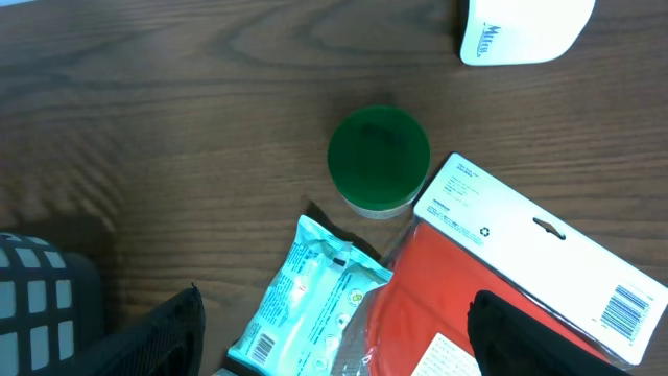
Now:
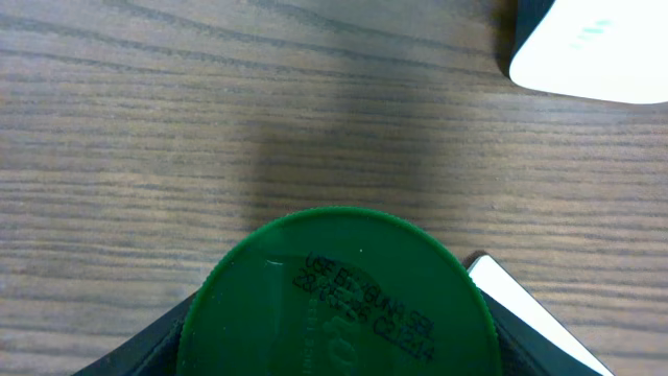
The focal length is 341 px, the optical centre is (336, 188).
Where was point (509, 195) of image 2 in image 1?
[472, 124]
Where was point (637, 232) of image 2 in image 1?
[549, 133]
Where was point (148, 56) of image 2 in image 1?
[274, 85]
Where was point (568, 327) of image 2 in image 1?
[513, 187]
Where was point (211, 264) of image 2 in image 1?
[321, 179]
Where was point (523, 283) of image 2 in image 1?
[485, 168]
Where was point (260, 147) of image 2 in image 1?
[336, 120]
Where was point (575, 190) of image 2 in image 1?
[510, 115]
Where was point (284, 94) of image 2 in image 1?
[344, 92]
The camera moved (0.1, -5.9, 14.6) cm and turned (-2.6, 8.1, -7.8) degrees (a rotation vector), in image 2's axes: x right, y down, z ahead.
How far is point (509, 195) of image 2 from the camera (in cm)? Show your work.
In image 1: (472, 124)
Lens distortion: small
With the camera's turn undone = (472, 124) rotated by (2.6, -8.1, 7.8) degrees = (428, 126)
Shift in x = 428 − 509 = -81 px
Pixels from centre = 428 − 336 = 92 px
Depth = (focal length × move right − pixels from centre × move ahead) ÷ shift = (341 × 0.1 − 92 × 14.6) ÷ (-81) = (34.1 − 1343.2) ÷ (-81) = -1309.1 ÷ (-81) = 16.2 cm
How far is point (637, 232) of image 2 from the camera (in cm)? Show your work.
In image 1: (549, 133)
Lens distortion: small
With the camera's turn undone = (549, 133) rotated by (2.6, -8.1, 7.8) degrees = (494, 146)
Shift in x = 494 − 637 = -143 px
Pixels from centre = 494 − 336 = 158 px
Depth = (focal length × move right − pixels from centre × move ahead) ÷ shift = (341 × 0.1 − 158 × 14.6) ÷ (-143) = (34.1 − 2306.8) ÷ (-143) = -2272.7 ÷ (-143) = 15.9 cm
